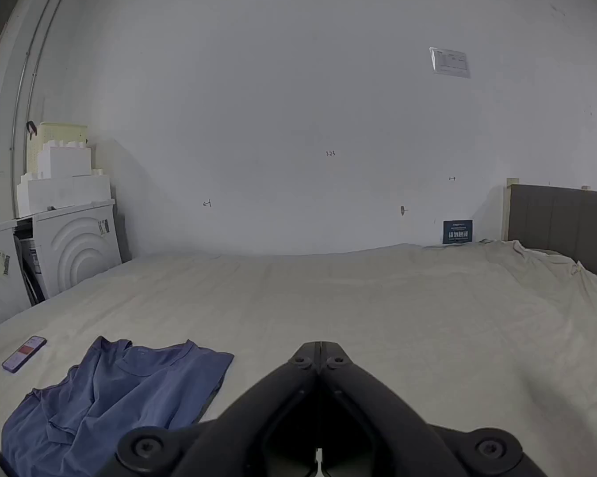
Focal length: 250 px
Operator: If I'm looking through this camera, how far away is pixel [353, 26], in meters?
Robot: approx. 0.941 m
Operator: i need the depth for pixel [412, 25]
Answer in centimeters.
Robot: approx. 89.2 cm
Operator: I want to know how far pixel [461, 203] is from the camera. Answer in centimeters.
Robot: approx. 107.2 cm
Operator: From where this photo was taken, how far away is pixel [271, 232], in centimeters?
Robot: approx. 122.3 cm
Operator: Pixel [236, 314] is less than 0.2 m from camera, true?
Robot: no
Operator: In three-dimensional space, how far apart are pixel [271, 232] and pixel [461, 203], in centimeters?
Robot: approx. 96.7 cm
